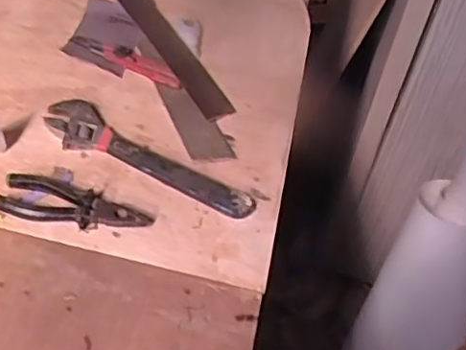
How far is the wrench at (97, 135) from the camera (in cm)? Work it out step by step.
Opposite edges: (46, 114), (256, 201)
Actual size parallel to the image plane ≈ 28.6 cm
Size in the image = sqrt((256 - 46)^2 + (201 - 114)^2) = 227 px
Focal length ≈ 620 px
Depth = focal length * actual size / size in the image = 620 * 28.6 / 227 = 78.1 cm
